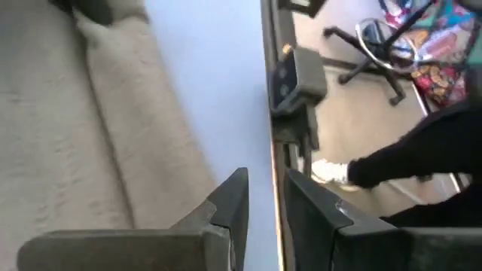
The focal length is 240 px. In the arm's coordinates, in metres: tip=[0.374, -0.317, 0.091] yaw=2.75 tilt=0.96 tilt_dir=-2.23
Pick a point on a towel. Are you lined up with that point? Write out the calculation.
Towel: pixel (75, 129)
Spot straight below the gripper: (220, 219)
Gap right in the image ≈ -0.105 m
Gap up in the image ≈ 0.050 m
Image right, in the arm's axes = (cos(yaw), sin(yaw)) = (cos(2.75), sin(2.75)) = (-0.924, 0.382)
Image up, in the arm's axes = (-sin(yaw), cos(yaw)) = (-0.382, -0.924)
Move = gap right · image right + gap up · image up = -0.105 · (-0.924, 0.382) + 0.050 · (-0.382, -0.924) = (0.078, -0.086) m
Goal = tip + move = (0.374, -0.317) + (0.078, -0.086) = (0.452, -0.403) m
Distance to move = √(0.078² + (-0.086)²) = 0.116 m
Lined up (within 0.02 m)? 0.116 ≥ 0.02, so no
